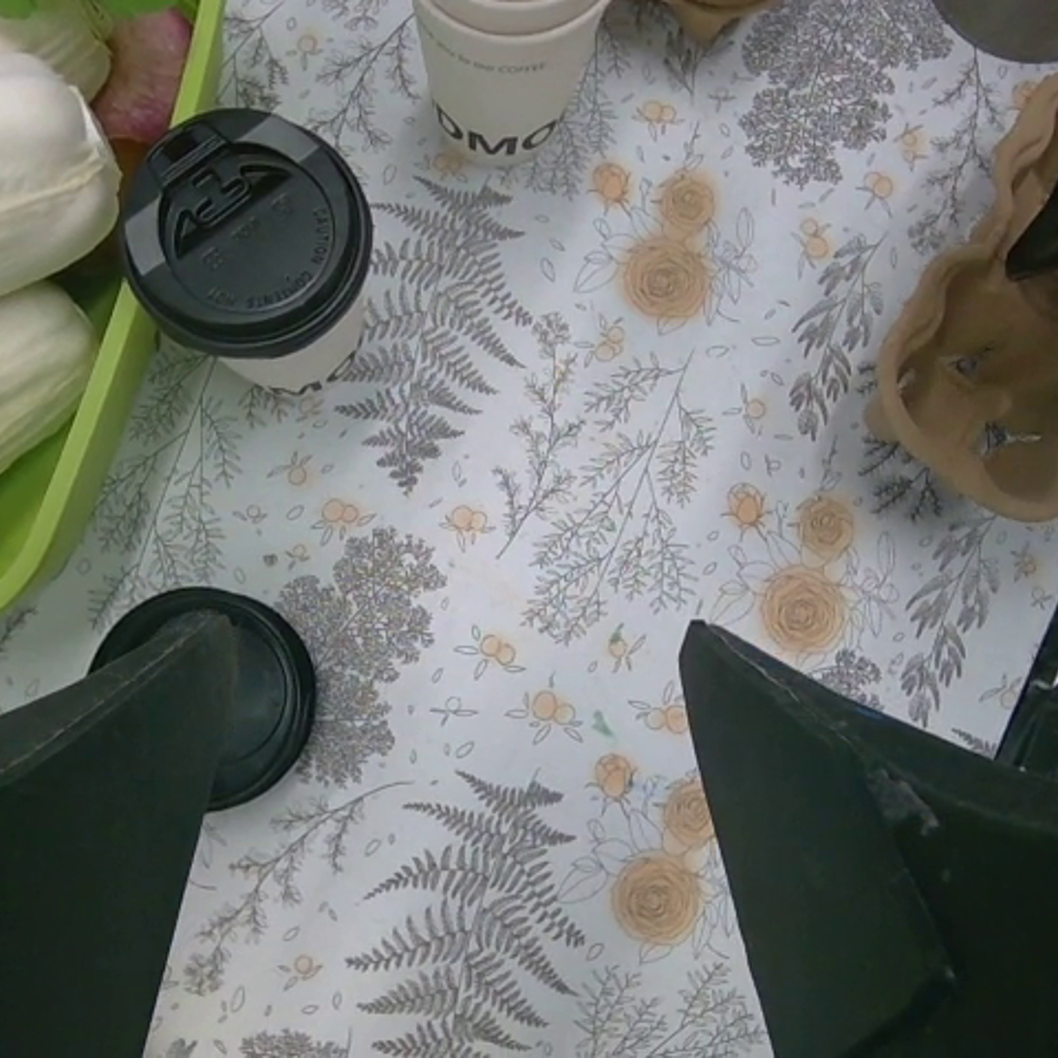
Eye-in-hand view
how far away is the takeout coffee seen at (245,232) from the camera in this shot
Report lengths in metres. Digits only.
0.300

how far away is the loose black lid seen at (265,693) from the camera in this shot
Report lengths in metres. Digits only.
0.364

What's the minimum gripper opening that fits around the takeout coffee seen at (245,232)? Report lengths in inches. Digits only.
3.5

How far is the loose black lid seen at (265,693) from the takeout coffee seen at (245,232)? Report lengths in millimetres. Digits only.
183

